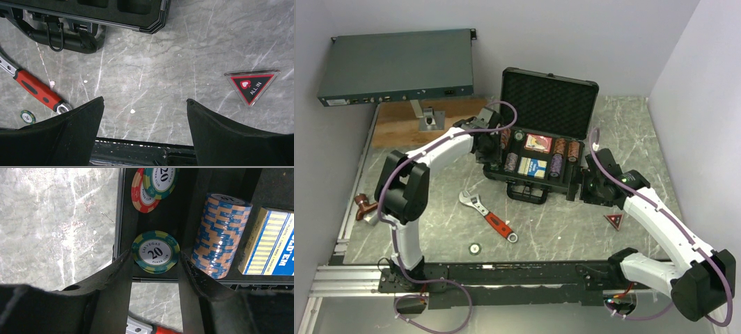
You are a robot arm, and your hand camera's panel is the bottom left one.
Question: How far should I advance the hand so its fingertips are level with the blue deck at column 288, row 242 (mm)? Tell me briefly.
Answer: 19 mm forward.

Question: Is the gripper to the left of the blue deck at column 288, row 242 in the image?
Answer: yes

